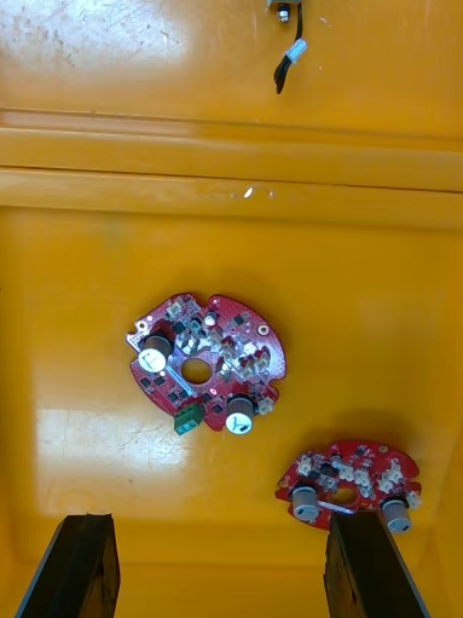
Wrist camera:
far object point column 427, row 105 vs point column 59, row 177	point column 427, row 105
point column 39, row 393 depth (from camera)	295 millimetres
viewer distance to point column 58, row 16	219 millimetres
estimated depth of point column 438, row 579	333 millimetres
